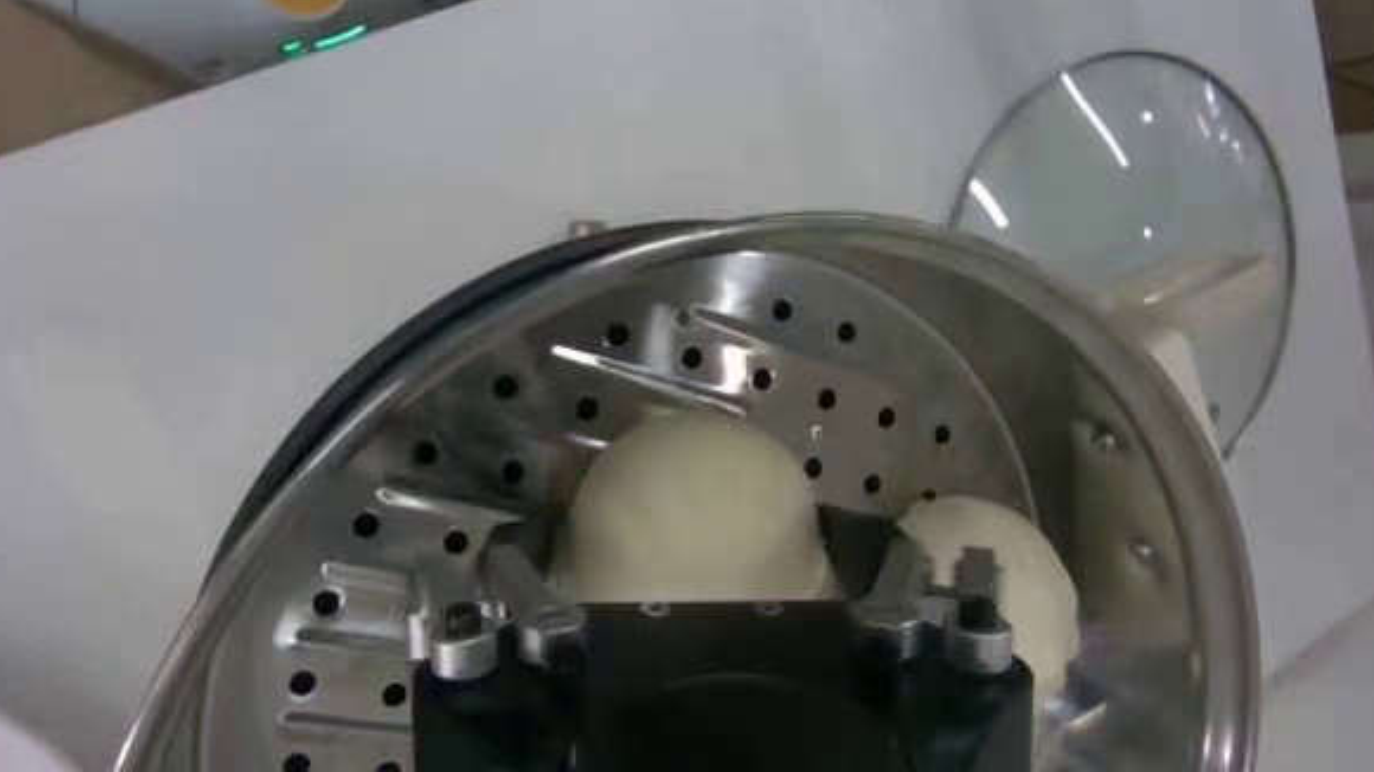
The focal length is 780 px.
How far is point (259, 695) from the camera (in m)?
0.206
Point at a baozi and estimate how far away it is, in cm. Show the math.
Pixel: (692, 515)
Opposite edges: (571, 508), (815, 503)
Apparent span = sqrt((815 - 571)^2 + (508 - 503)^2) = 244 px
Actual span: about 7.4 cm
Depth = focal length * actual span / apparent span = 780 * 7.4 / 244 = 23.7 cm
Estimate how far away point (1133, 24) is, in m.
0.477
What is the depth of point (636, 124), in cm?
38.0
